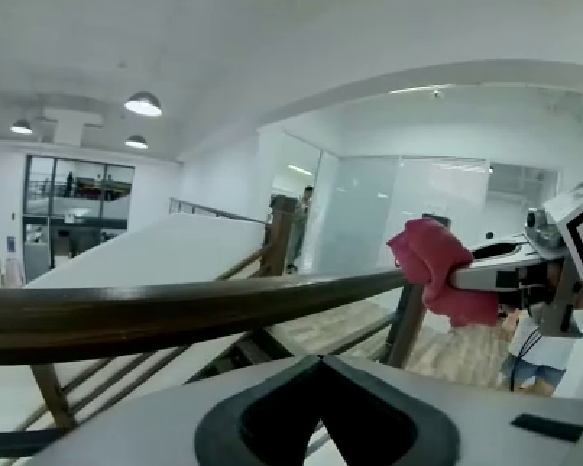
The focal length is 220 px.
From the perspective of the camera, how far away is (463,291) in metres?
0.186

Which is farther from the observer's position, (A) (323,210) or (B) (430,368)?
(A) (323,210)

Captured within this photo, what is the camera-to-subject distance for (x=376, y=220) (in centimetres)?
347.9

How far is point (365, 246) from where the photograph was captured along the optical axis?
11.821 ft

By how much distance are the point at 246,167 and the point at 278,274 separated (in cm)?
187.6

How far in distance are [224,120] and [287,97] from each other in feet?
5.213

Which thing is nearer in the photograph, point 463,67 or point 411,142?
point 463,67

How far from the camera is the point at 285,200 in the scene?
2.133 meters

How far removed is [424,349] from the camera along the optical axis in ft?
6.578

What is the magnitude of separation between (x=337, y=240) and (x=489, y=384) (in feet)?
10.531

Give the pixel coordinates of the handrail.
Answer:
(115, 310)

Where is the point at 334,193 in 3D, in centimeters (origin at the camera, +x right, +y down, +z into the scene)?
(83.8, -79.0, 422.6)

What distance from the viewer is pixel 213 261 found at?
1911mm

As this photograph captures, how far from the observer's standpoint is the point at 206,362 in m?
1.909

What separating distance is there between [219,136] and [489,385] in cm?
501.6

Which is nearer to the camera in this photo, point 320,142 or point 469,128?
point 469,128

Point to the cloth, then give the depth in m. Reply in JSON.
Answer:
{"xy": [433, 264], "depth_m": 0.201}

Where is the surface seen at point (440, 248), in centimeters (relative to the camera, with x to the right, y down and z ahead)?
(15.8, 1.4, 20.2)

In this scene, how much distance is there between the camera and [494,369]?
60.19 inches
